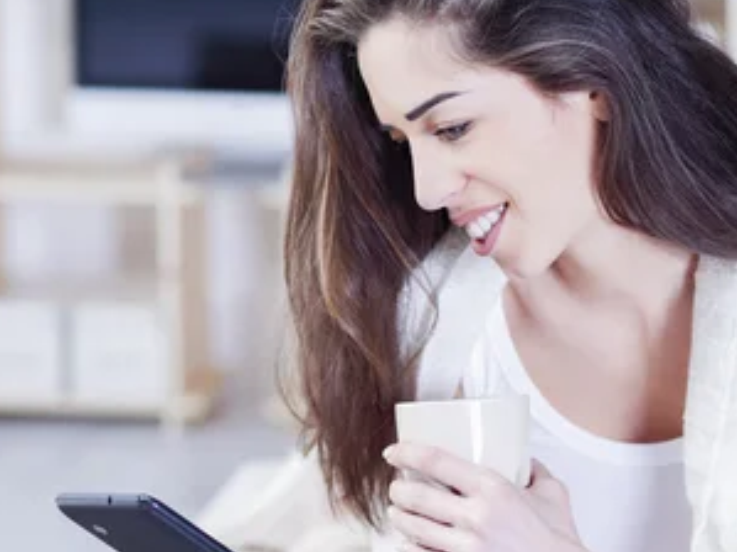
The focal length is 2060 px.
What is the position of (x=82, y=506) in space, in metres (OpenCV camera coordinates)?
(-0.18, 0.15, 1.33)

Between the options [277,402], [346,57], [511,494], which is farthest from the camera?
[277,402]

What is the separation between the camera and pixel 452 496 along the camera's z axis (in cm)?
131

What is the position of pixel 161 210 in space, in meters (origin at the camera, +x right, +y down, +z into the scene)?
(-0.41, -0.13, 4.16)

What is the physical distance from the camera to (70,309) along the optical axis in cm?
419

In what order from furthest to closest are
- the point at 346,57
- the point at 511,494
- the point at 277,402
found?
the point at 277,402, the point at 346,57, the point at 511,494

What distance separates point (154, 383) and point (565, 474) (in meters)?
2.64

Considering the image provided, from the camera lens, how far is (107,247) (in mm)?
4504

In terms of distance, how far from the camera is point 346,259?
5.26 ft

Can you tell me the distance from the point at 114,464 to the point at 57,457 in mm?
135

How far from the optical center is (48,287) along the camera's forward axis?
4.44 meters

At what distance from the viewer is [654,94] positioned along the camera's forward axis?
1466mm

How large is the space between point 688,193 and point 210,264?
3.02 meters

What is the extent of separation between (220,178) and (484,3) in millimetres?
2683

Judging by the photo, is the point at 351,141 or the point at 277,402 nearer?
the point at 351,141

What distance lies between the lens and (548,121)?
1.47 meters

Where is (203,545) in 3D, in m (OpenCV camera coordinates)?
(-0.11, 0.17, 1.33)

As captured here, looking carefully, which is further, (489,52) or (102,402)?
(102,402)

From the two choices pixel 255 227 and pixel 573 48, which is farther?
pixel 255 227

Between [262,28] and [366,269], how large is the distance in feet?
8.55

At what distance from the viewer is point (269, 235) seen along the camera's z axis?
4.44 metres

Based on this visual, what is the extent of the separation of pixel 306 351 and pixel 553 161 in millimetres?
285

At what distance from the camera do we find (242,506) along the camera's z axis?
2.66 m
